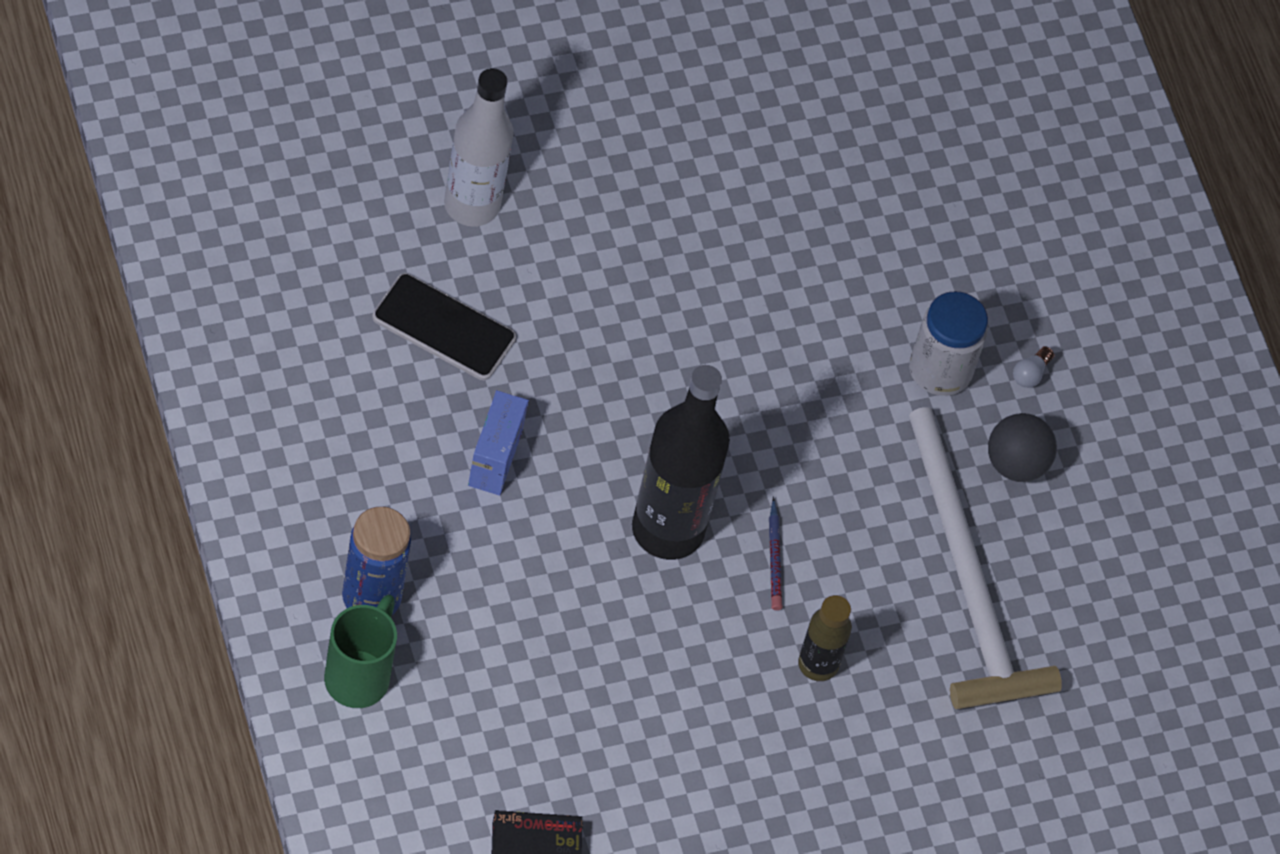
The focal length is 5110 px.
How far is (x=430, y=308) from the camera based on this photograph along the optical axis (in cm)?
530.8

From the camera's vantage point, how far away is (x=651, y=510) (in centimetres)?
513.6

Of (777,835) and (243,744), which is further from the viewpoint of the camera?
(243,744)

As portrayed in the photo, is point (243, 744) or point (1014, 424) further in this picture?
point (243, 744)

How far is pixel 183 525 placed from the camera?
20.356 feet

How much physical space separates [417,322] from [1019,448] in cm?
63.6

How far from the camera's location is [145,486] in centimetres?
622.5

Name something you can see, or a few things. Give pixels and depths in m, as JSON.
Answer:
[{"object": "phone", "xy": [444, 326], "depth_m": 5.299}, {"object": "jar", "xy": [949, 343], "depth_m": 5.248}]

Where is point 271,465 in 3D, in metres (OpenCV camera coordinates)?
(-0.375, 0.039, 5.201)

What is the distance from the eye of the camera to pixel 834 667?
513.3 centimetres

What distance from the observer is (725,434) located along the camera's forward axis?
5051 millimetres

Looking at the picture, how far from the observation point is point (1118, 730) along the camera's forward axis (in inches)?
203.34

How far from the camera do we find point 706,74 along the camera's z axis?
5.506m

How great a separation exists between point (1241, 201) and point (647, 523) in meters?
1.703

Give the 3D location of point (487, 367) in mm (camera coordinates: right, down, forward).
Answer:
(-157, -61, 5280)

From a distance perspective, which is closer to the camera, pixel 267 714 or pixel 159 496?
pixel 267 714

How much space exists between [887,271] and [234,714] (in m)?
1.127

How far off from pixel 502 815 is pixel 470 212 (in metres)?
0.699
